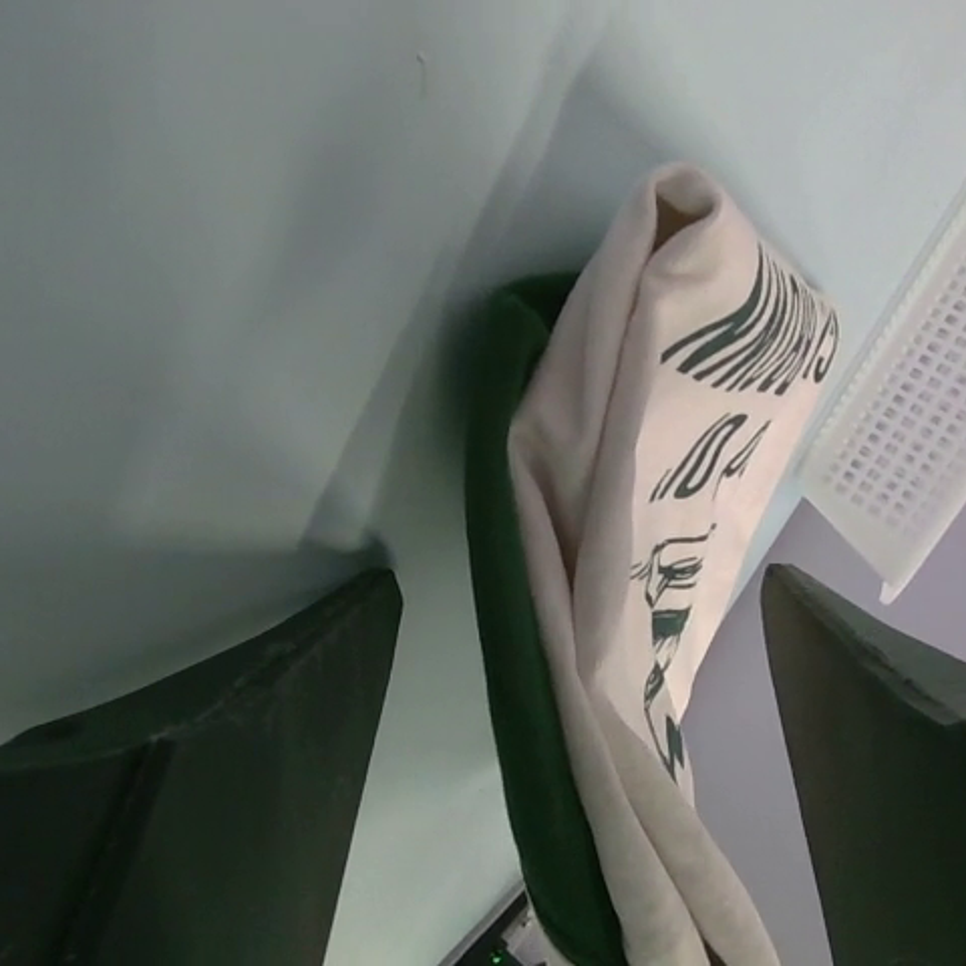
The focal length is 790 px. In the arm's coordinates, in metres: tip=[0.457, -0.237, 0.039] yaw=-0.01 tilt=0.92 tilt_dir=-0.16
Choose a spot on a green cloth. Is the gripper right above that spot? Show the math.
Green cloth: pixel (572, 906)
Spot straight below the gripper: (464, 495)
Error right in the picture ≈ -0.045 m (as if seen from straight overhead; perspective puts the point's pixel right of the landing spot)
Error up in the picture ≈ 0.000 m
Picture right, in the arm's axes = (cos(yaw), sin(yaw)) = (cos(-0.01), sin(-0.01)) = (1.000, -0.010)
Picture up, in the arm's axes = (-sin(yaw), cos(yaw)) = (0.010, 1.000)
Move = error right × picture right + error up × picture up = -0.045 × (1.000, -0.010) + 0.000 × (0.010, 1.000) = (-0.045, 0.000) m
Goal = tip + move = (0.457, -0.237) + (-0.045, 0.000) = (0.412, -0.237) m
Distance to move = √((-0.045)² + 0.000²) = 0.045 m
Lined up (within 0.02 m)? 0.045 ≥ 0.02, so no
